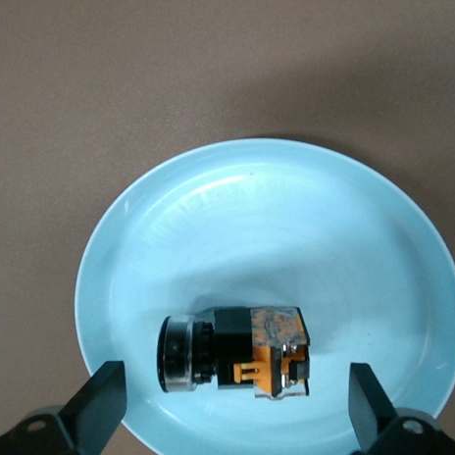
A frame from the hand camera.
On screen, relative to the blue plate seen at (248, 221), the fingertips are lower.
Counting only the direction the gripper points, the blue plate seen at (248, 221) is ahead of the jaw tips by 1.9 cm.
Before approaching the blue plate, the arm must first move 0.4 cm right and 6.9 cm up.
